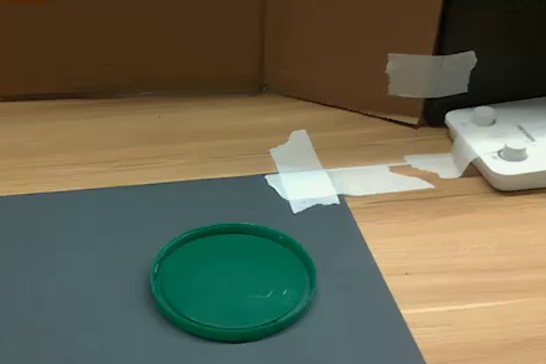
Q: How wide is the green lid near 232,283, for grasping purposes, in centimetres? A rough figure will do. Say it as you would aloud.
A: Nine centimetres
